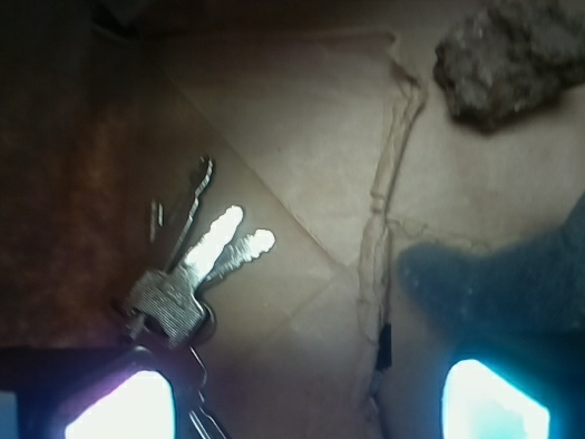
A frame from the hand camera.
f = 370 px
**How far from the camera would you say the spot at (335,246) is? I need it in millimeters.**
The depth is 113 millimeters.

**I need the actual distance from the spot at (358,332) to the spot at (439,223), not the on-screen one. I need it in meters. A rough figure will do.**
Best guess: 0.04 meters.

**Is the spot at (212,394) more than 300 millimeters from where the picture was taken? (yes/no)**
No.

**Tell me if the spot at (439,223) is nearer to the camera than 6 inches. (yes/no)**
Yes.

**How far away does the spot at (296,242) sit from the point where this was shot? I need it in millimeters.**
116 millimeters.

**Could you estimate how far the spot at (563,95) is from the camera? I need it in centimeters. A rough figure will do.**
About 10 centimeters.

